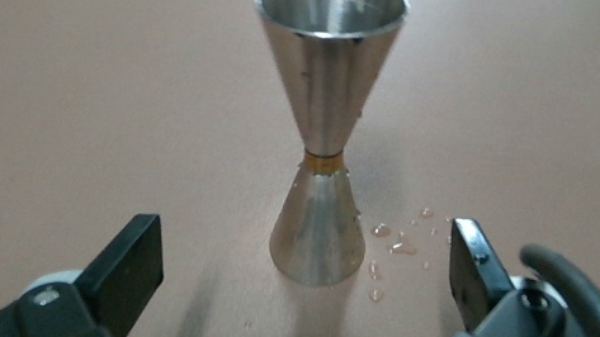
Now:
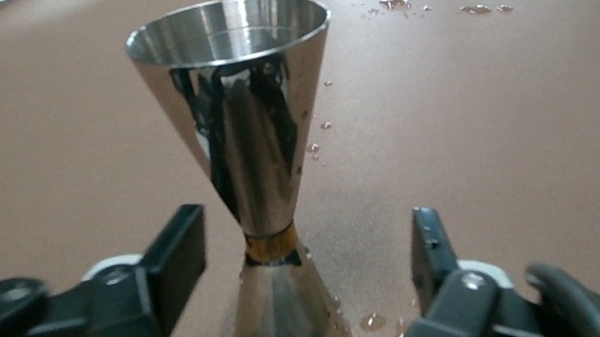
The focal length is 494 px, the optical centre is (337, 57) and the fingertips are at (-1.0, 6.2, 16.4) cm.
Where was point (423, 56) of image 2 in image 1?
[443, 18]
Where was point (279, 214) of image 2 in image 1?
[337, 142]
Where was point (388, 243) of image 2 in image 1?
[397, 175]
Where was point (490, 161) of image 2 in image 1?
[490, 123]
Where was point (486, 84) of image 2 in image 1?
[497, 55]
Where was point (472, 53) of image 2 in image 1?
[488, 23]
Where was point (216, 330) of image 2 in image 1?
[259, 216]
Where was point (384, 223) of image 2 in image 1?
[396, 159]
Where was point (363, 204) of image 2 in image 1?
[380, 140]
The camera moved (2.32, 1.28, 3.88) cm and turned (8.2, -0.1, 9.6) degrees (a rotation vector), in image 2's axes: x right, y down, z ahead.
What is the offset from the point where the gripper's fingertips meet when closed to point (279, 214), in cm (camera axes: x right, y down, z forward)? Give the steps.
In image 1: (337, 142)
Lens distortion: small
Corrected for the turn = (337, 142) rotated by (-8.2, 0.1, -9.6) degrees = (359, 215)
Shift in x = 359 − 279 = 80 px
Pixels from centre = 359 − 337 = 22 px
Depth = (focal length × move right − pixels from centre × move ahead) / shift = (494 × 2.32 − 22 × 3.88) / 80 = (1146.08 − 85.36) / 80 = 1060.72 / 80 = 13.3 cm
Right of the camera = (x − centre x) × depth / focal length = (279 − 337) × 13.3 / 494 = -1.6 cm
Down from the camera = (y − centre y) × depth / focal length = (214 − 57) × 13.3 / 494 = 4.2 cm
Offset = (right, down, depth) − fingertips = (-1.6, 4.2, 13.3) − (-1.0, 6.2, 16.4) = (-0.6, -2.0, -3.1) cm
Is that point where the fingertips would close? no
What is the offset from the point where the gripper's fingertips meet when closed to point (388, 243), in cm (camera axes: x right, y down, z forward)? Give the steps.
In image 1: (397, 175)
Lens distortion: small
Corrected for the turn = (397, 175) rotated by (-8.2, 0.1, -9.6) degrees = (426, 240)
Shift in x = 426 − 388 = 38 px
Pixels from centre = 426 − 337 = 89 px
Depth = (focal length × move right − pixels from centre × move ahead) / shift = (494 × 2.32 − 89 × 3.88) / 38 = (1146.08 − 345.32) / 38 = 800.76 / 38 = 21.1 cm
Right of the camera = (x − centre x) × depth / focal length = (388 − 337) × 21.1 / 494 = 2.2 cm
Down from the camera = (y − centre y) × depth / focal length = (243 − 57) × 21.1 / 494 = 7.9 cm
Offset = (right, down, depth) − fingertips = (2.2, 7.9, 21.1) − (-1.0, 6.2, 16.4) = (3.2, 1.7, 4.7) cm
Is that point where the fingertips would close? no
